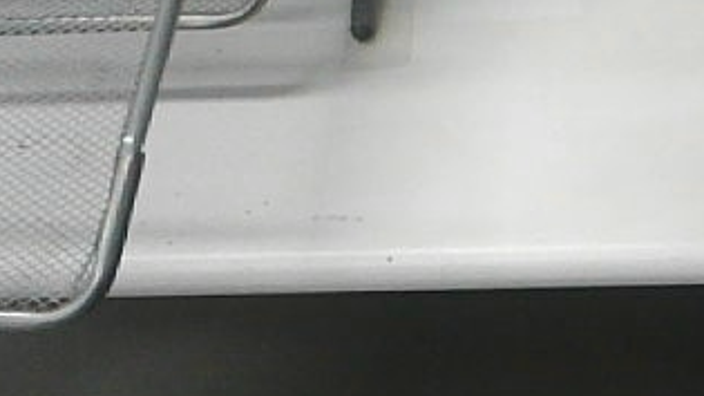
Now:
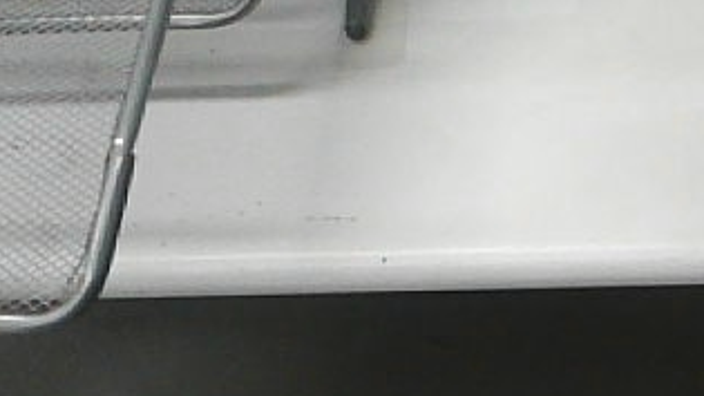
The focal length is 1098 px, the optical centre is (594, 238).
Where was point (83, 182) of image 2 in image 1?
[91, 181]
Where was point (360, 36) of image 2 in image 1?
[366, 37]
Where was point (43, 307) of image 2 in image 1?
[52, 304]
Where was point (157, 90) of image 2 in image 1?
[165, 90]
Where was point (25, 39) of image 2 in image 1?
[34, 39]
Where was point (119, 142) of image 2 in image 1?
[128, 140]
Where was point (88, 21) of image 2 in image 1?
[96, 21]
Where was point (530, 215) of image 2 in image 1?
[535, 215]
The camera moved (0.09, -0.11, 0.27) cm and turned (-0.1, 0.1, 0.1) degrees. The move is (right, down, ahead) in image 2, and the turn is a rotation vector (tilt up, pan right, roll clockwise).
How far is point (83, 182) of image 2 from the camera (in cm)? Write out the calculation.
Same point in image 1: (91, 181)
Lens distortion: small
Without the rotation = (91, 181) rotated by (0.1, -0.1, -0.1) degrees = (89, 180)
Parallax in x = 89 - 83 = 6 px, too small to triangulate
Depth ~ 45.8 cm
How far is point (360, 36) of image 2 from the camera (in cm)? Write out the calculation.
Same point in image 1: (366, 37)
Lens distortion: small
Without the rotation = (366, 37) rotated by (0.1, -0.1, -0.1) degrees = (364, 35)
Parallax in x = 364 - 360 = 4 px, too small to triangulate
Depth ~ 48.4 cm
